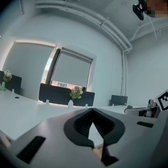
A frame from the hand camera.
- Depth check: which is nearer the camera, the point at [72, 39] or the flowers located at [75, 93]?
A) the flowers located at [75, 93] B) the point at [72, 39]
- A)
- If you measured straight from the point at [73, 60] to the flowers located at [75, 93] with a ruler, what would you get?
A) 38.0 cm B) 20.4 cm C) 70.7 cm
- C)
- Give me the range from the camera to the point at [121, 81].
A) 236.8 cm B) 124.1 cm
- B)
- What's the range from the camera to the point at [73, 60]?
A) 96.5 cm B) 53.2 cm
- A)
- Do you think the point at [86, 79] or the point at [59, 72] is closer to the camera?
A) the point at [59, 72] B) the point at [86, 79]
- A)
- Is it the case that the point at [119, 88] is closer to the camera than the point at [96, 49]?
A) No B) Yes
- A)
